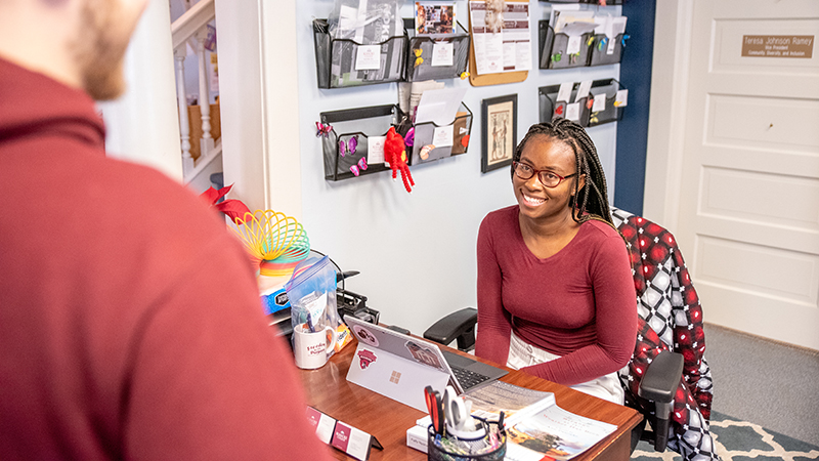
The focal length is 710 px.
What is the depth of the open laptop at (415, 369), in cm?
153.0
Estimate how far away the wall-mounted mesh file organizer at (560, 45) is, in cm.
305.9
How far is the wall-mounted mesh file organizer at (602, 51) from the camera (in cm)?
336.3
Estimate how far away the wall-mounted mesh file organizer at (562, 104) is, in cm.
313.7
